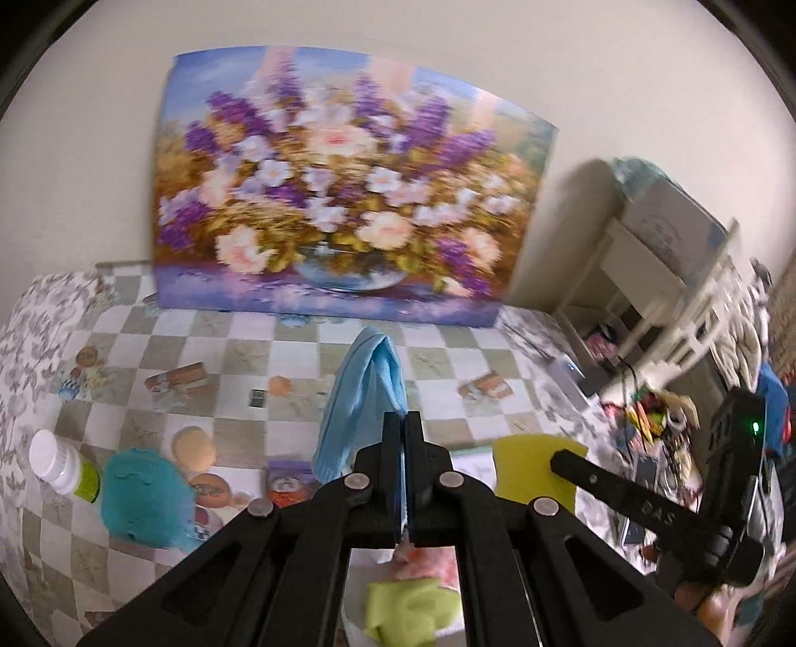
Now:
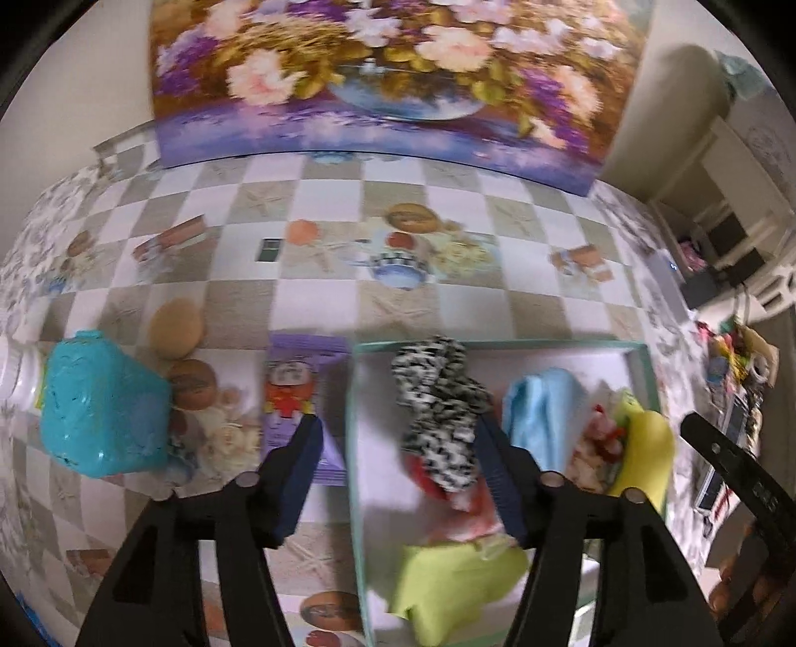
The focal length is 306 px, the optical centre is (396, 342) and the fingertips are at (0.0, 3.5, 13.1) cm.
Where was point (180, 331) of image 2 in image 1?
[197, 452]
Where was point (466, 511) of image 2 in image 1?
[407, 561]
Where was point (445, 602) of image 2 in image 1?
[405, 629]
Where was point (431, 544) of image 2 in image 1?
[386, 582]
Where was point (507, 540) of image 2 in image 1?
[442, 582]
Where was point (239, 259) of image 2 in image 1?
[236, 404]
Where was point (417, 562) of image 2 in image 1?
[378, 593]
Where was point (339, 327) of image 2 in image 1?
[313, 455]
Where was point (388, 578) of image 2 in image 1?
[360, 610]
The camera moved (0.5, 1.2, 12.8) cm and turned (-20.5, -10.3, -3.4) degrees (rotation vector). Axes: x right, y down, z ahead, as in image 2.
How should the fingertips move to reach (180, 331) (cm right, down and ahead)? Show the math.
Match in image 1: (197, 452)
Lens distortion: too large to triangulate
Estimated depth ~ 20.3 cm
Right of the camera ~ -17.5 cm
Down from the camera ~ -0.8 cm
Offset = (right, down, depth) - fingertips = (-17.5, -0.8, 20.3) - (0.0, 3.5, 13.1) = (-17.5, -4.3, 7.2) cm
Between the fingers? no
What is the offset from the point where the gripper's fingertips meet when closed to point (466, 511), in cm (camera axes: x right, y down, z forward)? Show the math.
Match in image 1: (407, 561)
Lens distortion: too large to triangulate
Estimated depth ~ 16.2 cm
Right of the camera ~ 4.3 cm
Down from the camera ~ 10.3 cm
Offset = (right, down, depth) - fingertips = (4.3, 10.3, 16.2) - (0.0, 3.5, 13.1) = (4.3, 6.8, 3.1) cm
Between the fingers? no
